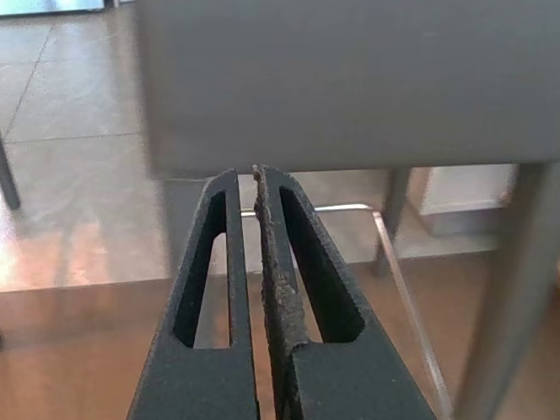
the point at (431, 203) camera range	108.1 centimeters
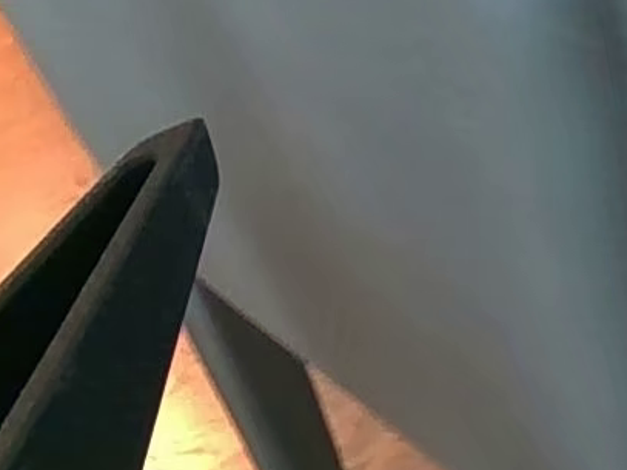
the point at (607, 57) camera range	13.6 centimeters
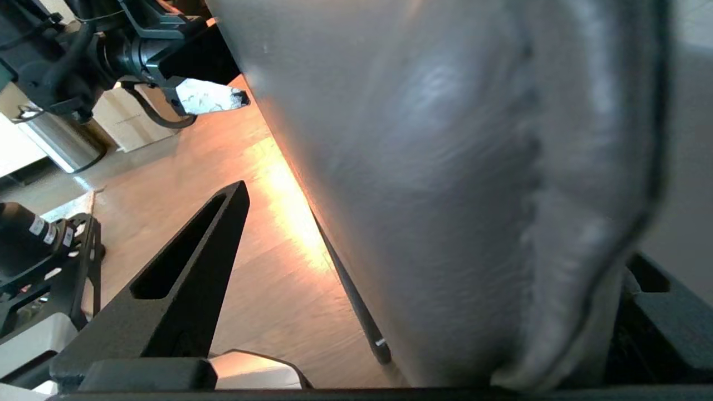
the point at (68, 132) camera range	170.9 centimeters
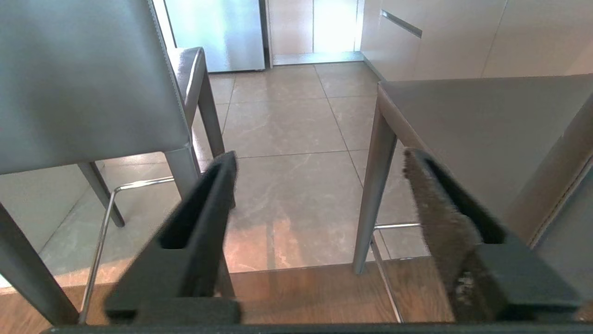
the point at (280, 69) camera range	219.6 centimeters
